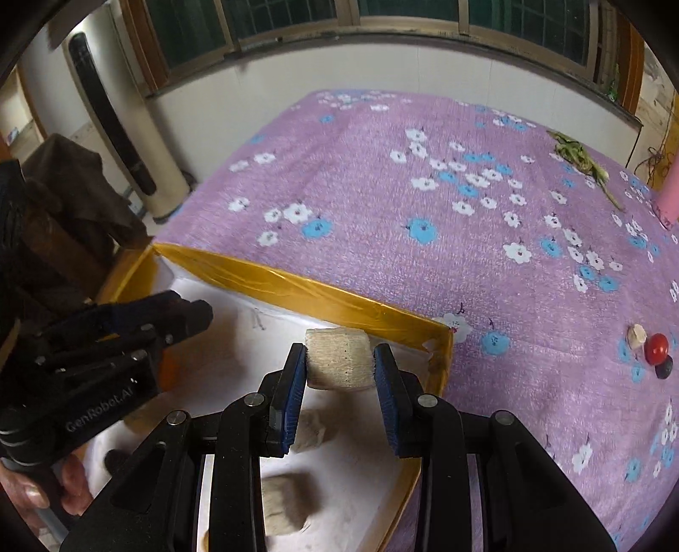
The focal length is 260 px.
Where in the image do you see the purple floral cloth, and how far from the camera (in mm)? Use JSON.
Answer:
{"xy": [467, 238], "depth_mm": 186}

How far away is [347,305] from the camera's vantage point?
0.435 ft

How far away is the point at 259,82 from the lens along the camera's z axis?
3.072 ft

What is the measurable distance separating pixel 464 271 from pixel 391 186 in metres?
0.11

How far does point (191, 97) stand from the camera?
1046 mm

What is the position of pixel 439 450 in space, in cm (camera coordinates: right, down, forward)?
(2.7, 4.4, 5.5)

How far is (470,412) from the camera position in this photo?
0.12 metres

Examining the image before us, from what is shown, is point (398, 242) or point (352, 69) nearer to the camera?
point (398, 242)

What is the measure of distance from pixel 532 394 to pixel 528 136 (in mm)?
381

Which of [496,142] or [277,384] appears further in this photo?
[496,142]

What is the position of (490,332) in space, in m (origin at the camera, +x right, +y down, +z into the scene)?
(0.098, 0.031, 0.145)

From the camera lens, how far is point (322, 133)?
0.29 meters

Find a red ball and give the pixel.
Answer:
(657,347)

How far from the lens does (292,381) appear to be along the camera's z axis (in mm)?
92

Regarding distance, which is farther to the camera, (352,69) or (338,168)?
(352,69)

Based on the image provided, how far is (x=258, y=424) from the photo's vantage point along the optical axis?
0.07 meters

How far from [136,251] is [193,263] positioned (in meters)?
0.73

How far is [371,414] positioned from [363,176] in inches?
8.15

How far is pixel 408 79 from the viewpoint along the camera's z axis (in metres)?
0.78
